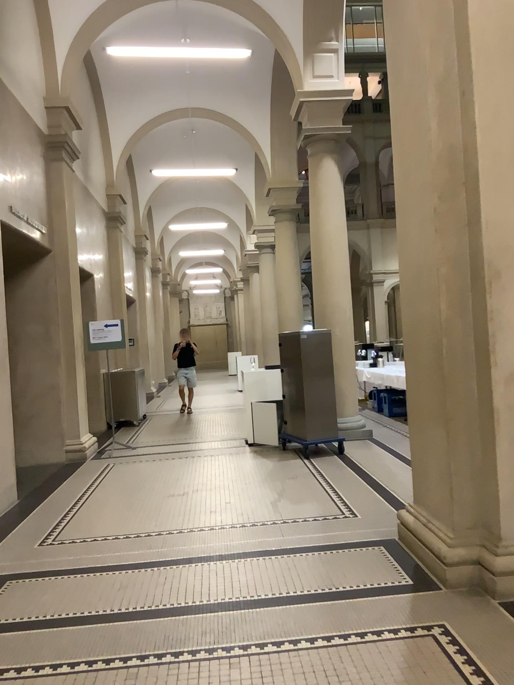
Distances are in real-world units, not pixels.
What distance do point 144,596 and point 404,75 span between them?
136 inches

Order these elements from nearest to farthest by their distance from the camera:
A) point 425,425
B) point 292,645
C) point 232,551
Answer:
point 292,645 < point 425,425 < point 232,551

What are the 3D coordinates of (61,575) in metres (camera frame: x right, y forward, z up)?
(-1.23, 3.57, -1.47)

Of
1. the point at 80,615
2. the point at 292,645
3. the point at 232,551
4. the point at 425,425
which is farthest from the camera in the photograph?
the point at 232,551

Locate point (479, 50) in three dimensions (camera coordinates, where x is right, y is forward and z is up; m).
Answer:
(1.19, 3.08, 1.56)

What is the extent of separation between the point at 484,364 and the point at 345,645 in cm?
160

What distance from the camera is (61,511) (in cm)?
485

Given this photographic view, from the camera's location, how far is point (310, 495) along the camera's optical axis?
16.1 feet

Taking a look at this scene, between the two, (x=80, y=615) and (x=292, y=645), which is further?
(x=80, y=615)

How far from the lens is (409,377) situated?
352 cm

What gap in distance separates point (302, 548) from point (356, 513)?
2.55ft

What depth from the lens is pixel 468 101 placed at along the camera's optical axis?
3111 mm

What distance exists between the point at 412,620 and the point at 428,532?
692 mm

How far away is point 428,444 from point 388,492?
1.60m

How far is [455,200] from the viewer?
315cm

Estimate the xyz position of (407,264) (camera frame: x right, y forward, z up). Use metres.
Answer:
(0.88, 3.39, 0.45)

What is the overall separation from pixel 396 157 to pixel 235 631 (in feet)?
9.56

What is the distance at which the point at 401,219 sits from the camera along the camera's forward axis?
3.45 metres

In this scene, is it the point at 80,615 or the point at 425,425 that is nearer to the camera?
the point at 80,615

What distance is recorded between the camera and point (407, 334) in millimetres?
3486

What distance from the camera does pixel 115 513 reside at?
4.71 metres

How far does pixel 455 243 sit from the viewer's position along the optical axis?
3.18 meters
